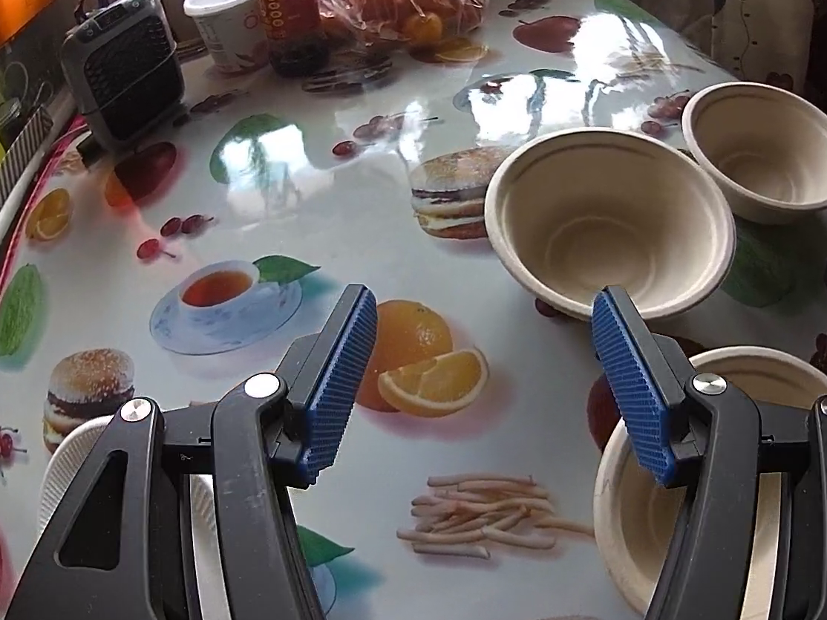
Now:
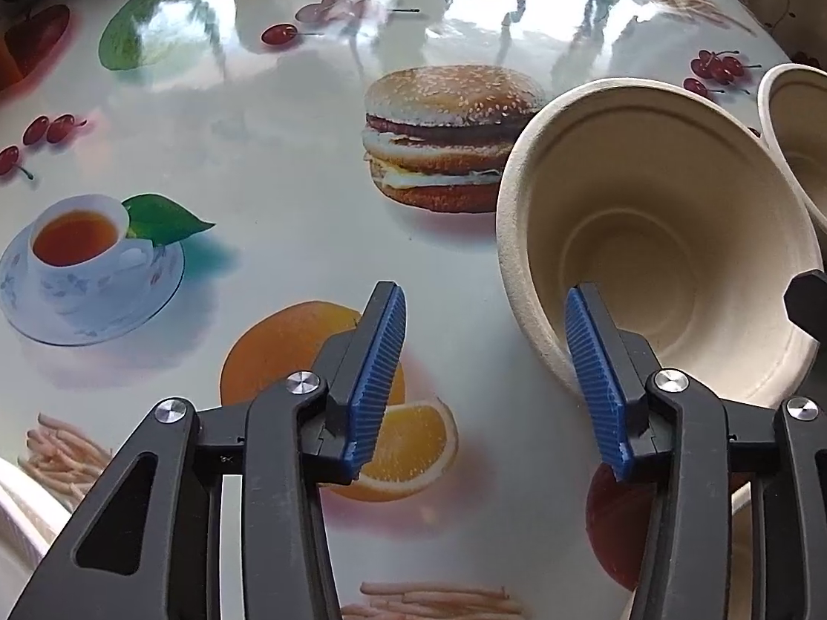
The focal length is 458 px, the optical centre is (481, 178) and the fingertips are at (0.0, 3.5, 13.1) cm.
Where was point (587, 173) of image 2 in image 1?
[550, 197]
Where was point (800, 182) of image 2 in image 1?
[728, 171]
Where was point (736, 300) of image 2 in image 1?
[678, 259]
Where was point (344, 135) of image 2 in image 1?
[399, 204]
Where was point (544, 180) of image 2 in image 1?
[517, 206]
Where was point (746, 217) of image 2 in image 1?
[675, 204]
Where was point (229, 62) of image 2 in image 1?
[311, 170]
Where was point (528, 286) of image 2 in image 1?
[522, 270]
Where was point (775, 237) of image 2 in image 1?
[697, 210]
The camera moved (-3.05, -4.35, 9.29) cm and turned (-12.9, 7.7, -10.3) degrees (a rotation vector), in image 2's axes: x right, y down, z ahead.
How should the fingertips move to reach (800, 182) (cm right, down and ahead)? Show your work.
In image 1: (728, 171)
Lens distortion: too large to triangulate
Depth by eye ~ 22.6 cm
Right of the camera ~ 19.2 cm
Down from the camera ~ 0.2 cm
From the fingertips = (right, down, depth) - fingertips = (19.2, 0.2, 22.6) - (0.0, 3.5, 13.1) = (19.2, -3.3, 9.5) cm
Between the fingers? no
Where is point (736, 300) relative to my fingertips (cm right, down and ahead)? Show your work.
In image 1: (678, 259)
Lens distortion: too large to triangulate
Depth by eye ~ 15.9 cm
Right of the camera ~ 10.3 cm
Down from the camera ~ 4.9 cm
From the fingertips = (right, down, depth) - fingertips = (10.3, 4.9, 15.9) - (0.0, 3.5, 13.1) = (10.3, 1.4, 2.8) cm
Between the fingers? no
